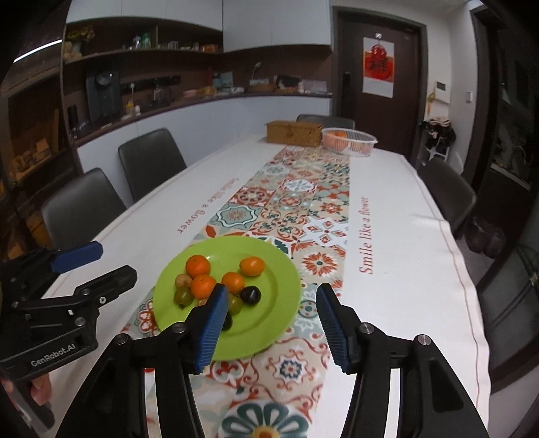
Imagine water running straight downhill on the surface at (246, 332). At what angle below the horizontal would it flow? Roughly 23 degrees
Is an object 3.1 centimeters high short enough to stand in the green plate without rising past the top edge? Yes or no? No
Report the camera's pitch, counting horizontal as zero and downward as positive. Roughly 35 degrees
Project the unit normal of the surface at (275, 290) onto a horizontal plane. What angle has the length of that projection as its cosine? Roughly 64 degrees
